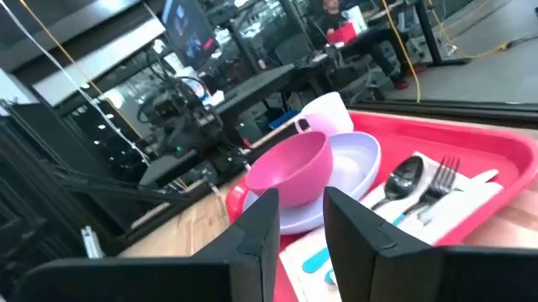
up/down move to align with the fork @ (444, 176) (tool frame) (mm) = 84 down
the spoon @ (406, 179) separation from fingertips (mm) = 282
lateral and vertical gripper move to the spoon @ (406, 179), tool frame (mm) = 156 to the right, 98 down
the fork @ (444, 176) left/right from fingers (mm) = 190 to the right
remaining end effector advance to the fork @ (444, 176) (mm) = 193
